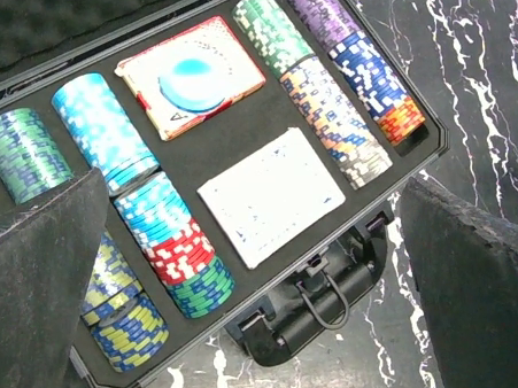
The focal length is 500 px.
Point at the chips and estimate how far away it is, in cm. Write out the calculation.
Position in the image: (103, 126)
Edges: (71, 82), (133, 178)
Size in the image = √((133 - 71)² + (178 - 82)²) = 114 px
Actual size ≈ 7.9 cm
Depth = focal length × actual size / size in the image = 500 × 7.9 / 114 = 34.6 cm
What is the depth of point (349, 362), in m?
0.390
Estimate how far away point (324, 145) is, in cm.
38.3
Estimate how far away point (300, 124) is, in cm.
38.5
